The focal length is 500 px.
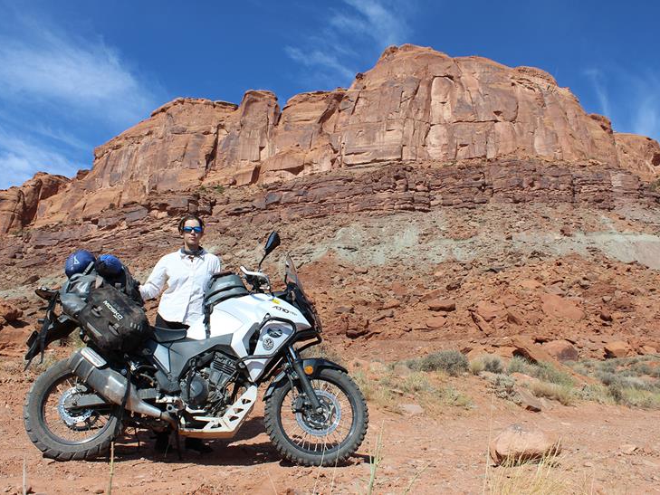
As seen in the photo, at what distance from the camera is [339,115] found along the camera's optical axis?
174ft

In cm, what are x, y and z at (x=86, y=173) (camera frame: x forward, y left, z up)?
(7164, 3528, 1076)

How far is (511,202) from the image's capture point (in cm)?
3828

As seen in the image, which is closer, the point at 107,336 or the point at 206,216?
the point at 107,336

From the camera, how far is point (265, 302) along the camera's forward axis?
3892 mm

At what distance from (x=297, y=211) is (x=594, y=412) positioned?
3499 cm

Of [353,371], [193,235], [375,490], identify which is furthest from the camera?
[353,371]

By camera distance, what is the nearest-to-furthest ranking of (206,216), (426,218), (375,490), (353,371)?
(375,490) → (353,371) → (426,218) → (206,216)

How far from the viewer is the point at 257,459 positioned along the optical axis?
4026 mm

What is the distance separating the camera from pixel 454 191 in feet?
130

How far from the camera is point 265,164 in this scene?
5410cm

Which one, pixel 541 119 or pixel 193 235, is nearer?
pixel 193 235

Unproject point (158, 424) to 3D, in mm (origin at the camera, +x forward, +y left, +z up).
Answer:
(3720, 1284, -1330)

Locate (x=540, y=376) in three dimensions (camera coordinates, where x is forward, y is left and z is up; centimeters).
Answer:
(1014, -425, -259)

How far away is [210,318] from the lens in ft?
13.0

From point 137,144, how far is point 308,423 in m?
67.9

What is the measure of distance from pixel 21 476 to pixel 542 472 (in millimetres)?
3236

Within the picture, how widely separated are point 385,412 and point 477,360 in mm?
4231

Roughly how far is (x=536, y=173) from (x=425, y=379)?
3666 centimetres

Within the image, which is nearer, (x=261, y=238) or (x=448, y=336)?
(x=448, y=336)

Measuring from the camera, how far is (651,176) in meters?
54.0

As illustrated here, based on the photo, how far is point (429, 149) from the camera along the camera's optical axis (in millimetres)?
46856

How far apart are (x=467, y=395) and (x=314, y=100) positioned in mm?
54414
